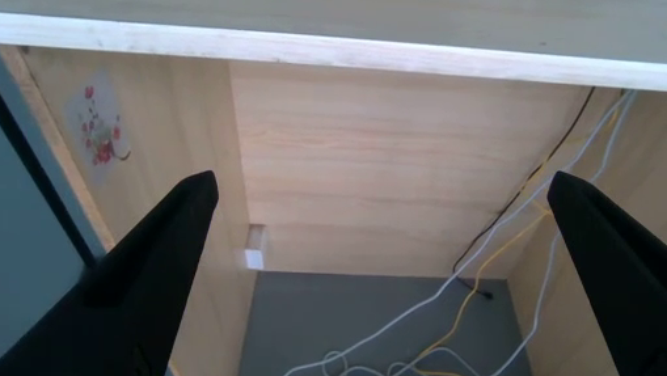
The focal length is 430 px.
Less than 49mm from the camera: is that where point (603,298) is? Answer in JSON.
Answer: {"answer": false}
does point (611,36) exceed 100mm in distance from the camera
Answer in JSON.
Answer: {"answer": true}
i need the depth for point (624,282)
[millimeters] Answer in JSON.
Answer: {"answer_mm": 94}
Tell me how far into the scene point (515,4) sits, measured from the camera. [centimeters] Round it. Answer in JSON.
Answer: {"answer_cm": 31}
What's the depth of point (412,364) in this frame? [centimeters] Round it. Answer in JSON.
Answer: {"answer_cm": 110}
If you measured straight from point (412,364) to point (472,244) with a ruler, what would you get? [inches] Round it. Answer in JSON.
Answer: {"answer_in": 14}
